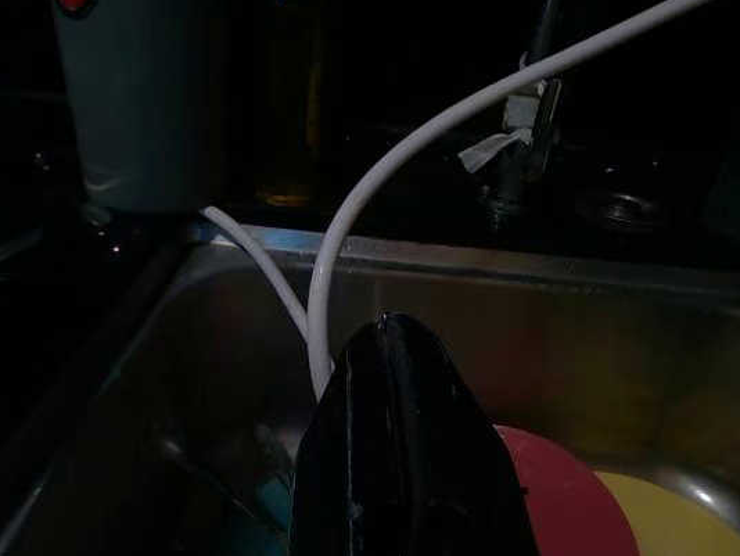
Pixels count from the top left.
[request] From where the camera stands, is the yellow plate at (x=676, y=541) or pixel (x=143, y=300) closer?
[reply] Pixel (x=143, y=300).
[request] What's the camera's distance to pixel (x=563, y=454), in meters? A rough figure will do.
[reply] 0.47 meters.
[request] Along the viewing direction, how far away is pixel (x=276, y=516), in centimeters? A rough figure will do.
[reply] 44 centimeters.
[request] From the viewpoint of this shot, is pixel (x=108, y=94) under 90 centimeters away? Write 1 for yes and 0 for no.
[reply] 1
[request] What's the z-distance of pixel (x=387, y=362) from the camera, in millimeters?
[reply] 90 millimeters.
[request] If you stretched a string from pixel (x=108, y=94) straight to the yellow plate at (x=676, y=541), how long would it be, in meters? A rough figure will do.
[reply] 0.54 meters.
